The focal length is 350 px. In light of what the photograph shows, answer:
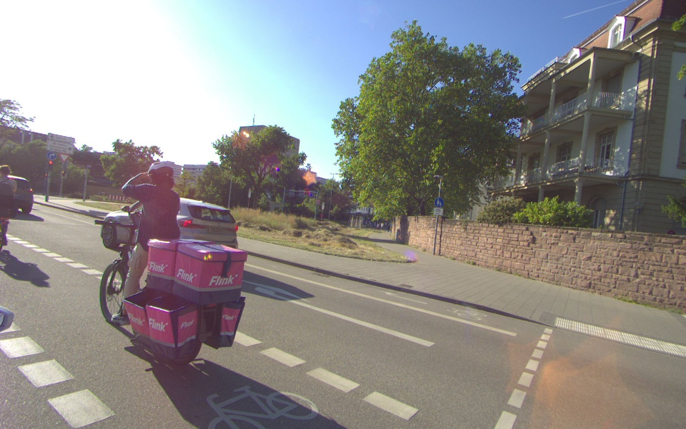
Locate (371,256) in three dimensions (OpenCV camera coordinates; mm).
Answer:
(1180, 1353, 15374)

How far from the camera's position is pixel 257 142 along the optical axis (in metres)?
42.1

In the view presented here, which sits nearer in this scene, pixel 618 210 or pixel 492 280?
pixel 492 280

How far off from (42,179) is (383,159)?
2445 inches

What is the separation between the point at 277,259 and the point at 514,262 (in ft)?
34.6

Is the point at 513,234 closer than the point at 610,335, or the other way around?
the point at 610,335

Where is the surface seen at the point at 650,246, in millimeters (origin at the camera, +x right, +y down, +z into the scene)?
(10077, 725, 11608)

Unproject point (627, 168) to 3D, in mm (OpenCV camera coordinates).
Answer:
(18877, -3598, 23559)

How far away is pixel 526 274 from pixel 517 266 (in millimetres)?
559

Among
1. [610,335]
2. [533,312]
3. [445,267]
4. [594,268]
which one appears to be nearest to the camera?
[610,335]

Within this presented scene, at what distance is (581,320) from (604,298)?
4.70 m

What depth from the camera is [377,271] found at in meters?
11.9

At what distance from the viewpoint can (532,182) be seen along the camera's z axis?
29385 mm

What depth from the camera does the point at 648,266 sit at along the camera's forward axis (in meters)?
11.6

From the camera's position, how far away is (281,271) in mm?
10305

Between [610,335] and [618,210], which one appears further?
[618,210]

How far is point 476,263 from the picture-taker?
707 inches

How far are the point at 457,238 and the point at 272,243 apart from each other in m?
10.1

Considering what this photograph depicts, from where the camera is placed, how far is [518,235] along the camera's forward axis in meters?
15.6

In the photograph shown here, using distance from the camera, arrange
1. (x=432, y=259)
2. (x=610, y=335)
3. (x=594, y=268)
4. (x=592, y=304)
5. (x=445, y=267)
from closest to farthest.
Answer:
(x=610, y=335) → (x=592, y=304) → (x=594, y=268) → (x=445, y=267) → (x=432, y=259)

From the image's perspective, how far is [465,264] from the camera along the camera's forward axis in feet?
58.0

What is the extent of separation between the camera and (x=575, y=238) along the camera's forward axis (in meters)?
13.5

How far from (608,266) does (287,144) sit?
3446 centimetres
